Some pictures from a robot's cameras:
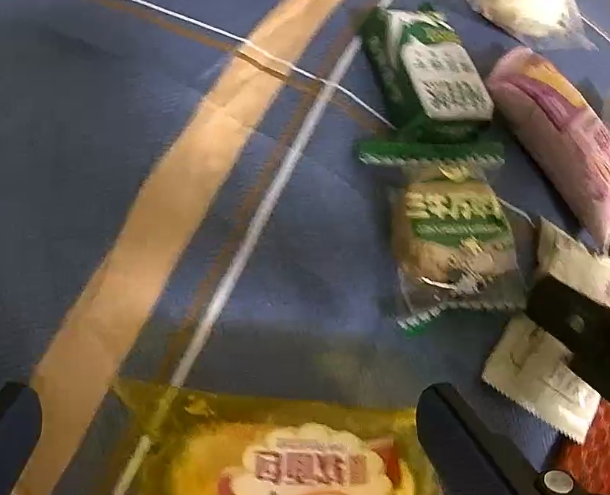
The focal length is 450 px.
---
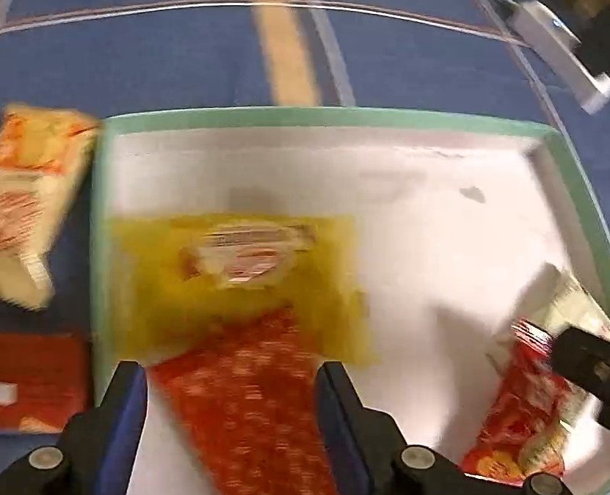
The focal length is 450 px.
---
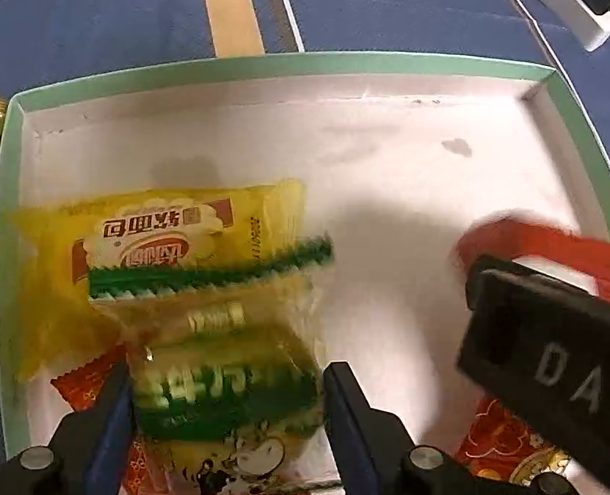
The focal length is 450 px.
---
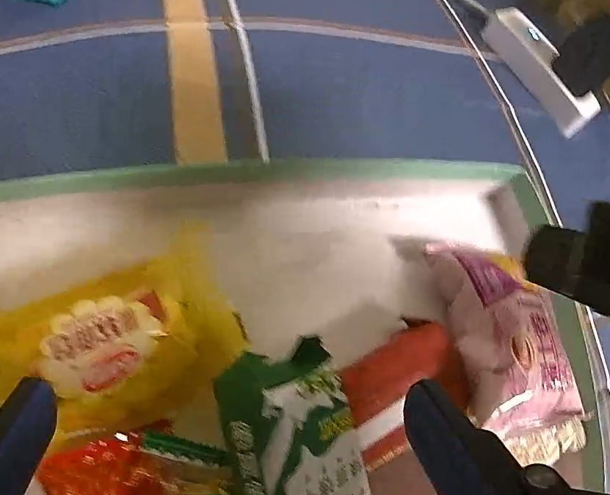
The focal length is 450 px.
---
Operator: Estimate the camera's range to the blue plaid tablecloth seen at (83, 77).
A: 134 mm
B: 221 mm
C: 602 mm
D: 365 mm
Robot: B
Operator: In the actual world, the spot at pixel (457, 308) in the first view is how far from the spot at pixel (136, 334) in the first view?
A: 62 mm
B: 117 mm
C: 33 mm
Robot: B
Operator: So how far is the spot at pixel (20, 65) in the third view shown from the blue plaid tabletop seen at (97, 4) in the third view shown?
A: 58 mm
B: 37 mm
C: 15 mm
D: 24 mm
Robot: A
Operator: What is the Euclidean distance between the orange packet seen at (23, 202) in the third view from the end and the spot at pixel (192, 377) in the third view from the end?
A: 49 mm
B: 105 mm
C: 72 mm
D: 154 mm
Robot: B
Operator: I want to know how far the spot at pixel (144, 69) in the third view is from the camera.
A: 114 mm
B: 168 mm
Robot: B
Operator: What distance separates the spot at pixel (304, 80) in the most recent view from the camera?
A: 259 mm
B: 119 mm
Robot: A
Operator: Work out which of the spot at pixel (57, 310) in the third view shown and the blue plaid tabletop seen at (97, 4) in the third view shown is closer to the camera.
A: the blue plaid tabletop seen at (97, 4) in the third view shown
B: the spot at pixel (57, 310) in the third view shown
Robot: B
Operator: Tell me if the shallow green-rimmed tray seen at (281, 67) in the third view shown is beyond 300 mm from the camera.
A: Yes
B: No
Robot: B
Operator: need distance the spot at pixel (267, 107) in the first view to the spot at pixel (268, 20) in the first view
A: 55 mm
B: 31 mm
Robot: A
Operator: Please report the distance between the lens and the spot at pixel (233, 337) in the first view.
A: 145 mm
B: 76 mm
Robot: A
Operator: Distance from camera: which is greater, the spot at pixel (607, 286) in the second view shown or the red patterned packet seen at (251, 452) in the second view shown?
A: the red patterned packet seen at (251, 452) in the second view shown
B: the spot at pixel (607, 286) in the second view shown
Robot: B
